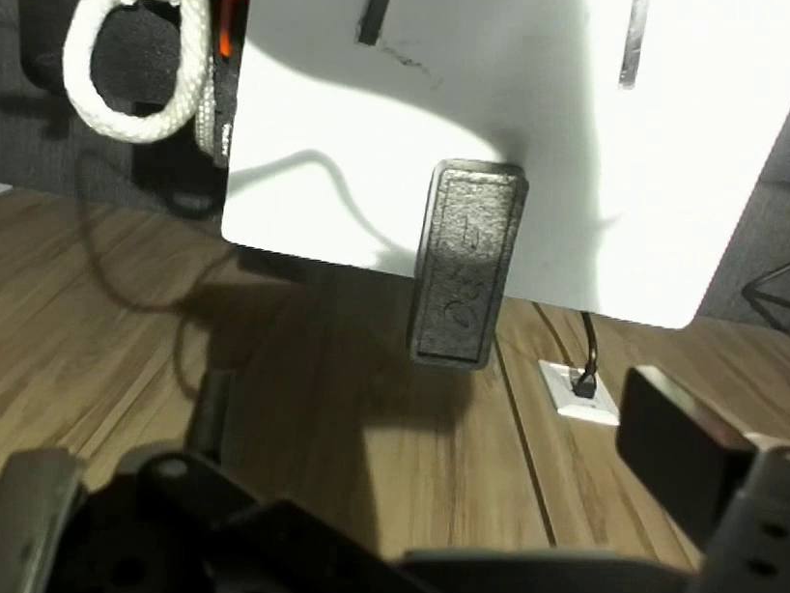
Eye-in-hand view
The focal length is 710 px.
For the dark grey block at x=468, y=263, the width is 5.3 cm.
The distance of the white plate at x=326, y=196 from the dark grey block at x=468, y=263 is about 9.7 cm.
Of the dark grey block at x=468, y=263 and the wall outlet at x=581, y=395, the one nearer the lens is the dark grey block.
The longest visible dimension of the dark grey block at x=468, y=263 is 12.6 cm.
